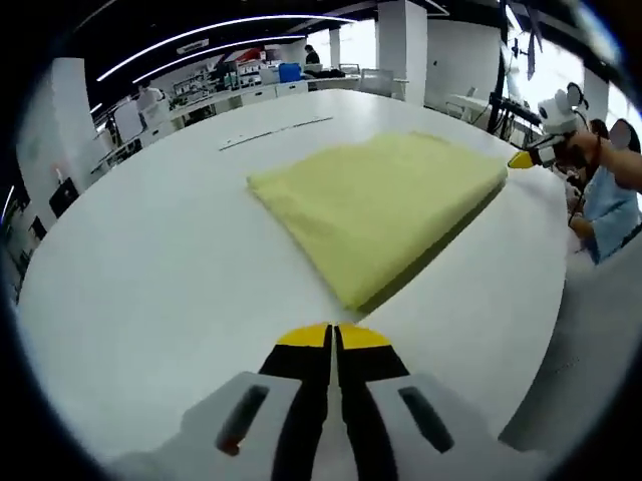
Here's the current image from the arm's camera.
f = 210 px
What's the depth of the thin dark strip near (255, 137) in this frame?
41.0 cm
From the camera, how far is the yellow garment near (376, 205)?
21.4 cm
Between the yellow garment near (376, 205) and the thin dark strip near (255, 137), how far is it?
34.3 cm
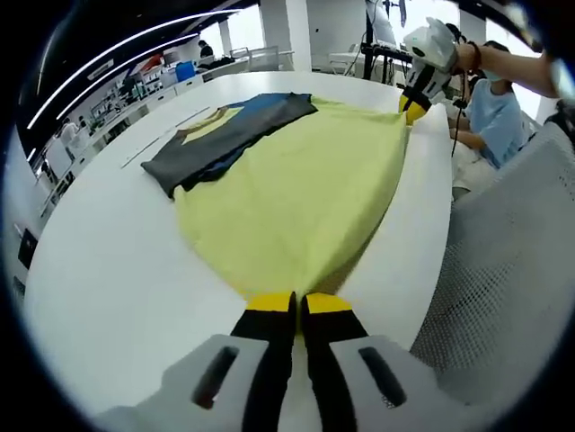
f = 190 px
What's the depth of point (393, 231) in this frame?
14.9 cm
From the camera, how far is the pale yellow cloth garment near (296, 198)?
18.0 cm
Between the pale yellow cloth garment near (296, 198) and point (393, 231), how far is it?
9.4 cm
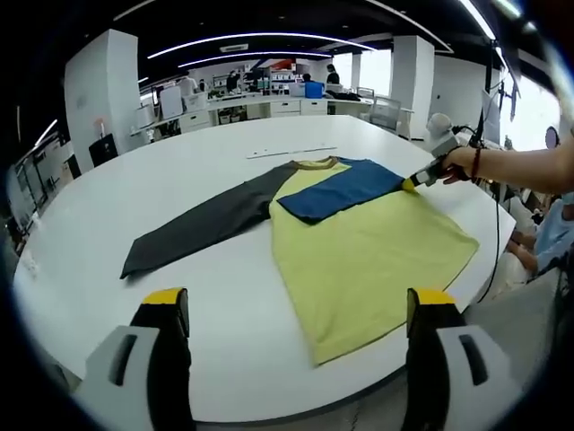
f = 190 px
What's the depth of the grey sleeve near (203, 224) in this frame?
30.6 cm
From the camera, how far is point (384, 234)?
28.6 cm
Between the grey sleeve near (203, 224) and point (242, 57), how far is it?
741.7 cm
